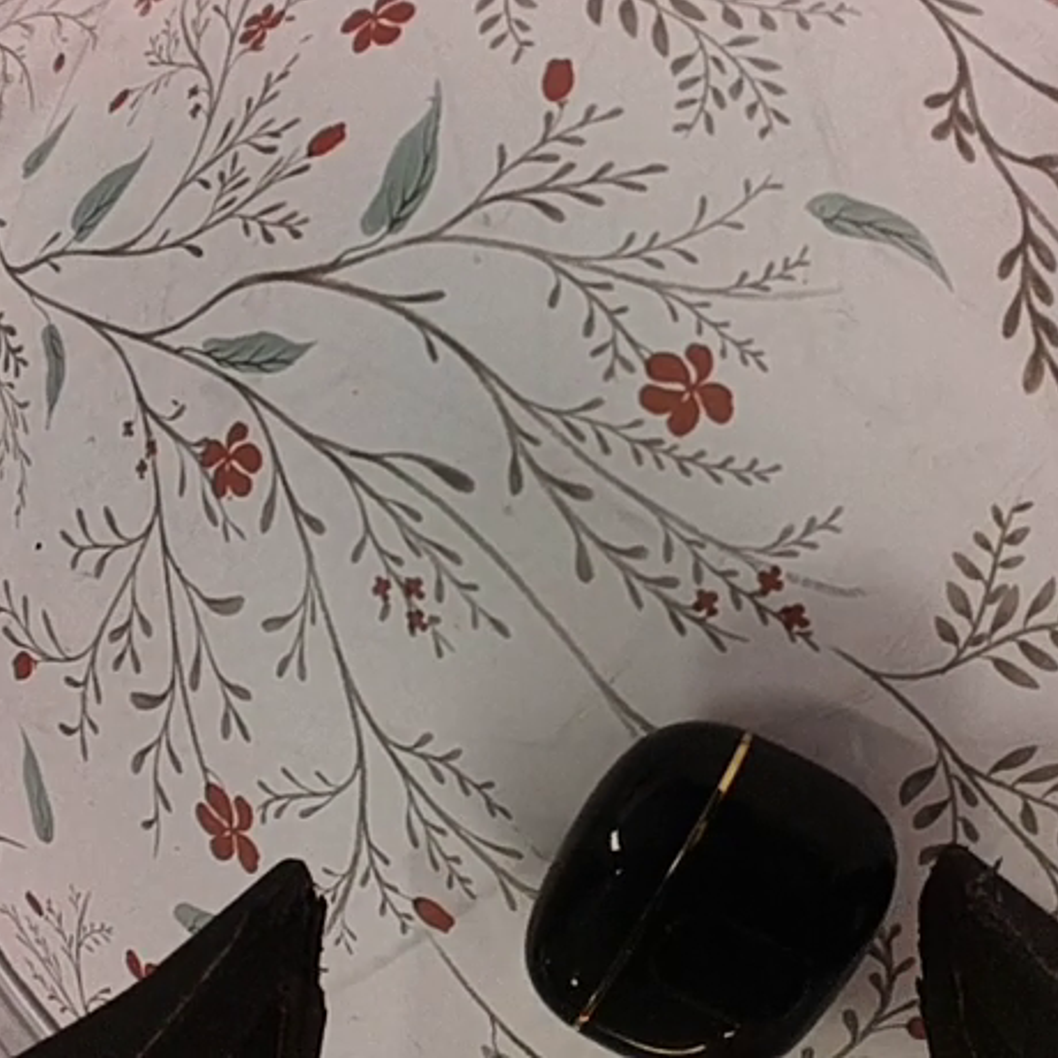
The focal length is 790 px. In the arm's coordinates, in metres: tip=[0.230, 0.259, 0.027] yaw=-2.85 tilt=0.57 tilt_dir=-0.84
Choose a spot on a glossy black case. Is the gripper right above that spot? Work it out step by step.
Glossy black case: pixel (716, 891)
Going straight down, the gripper lands at: (620, 902)
Gap right in the image ≈ 0.014 m
Gap up in the image ≈ 0.003 m
Image right, in the arm's axes = (cos(yaw), sin(yaw)) = (cos(-2.85), sin(-2.85)) = (-0.958, -0.287)
Image up, in the arm's axes = (-sin(yaw), cos(yaw)) = (0.287, -0.958)
Move = gap right * image right + gap up * image up = 0.014 * (-0.958, -0.287) + 0.003 * (0.287, -0.958) = (-0.013, -0.007) m
Goal = tip + move = (0.230, 0.259) + (-0.013, -0.007) = (0.217, 0.252) m
Length of the move = sqrt((-0.013)^2 + (-0.007)^2) = 0.015 m
Lined up (within 0.02 m)? 0.015 < 0.02, so yes
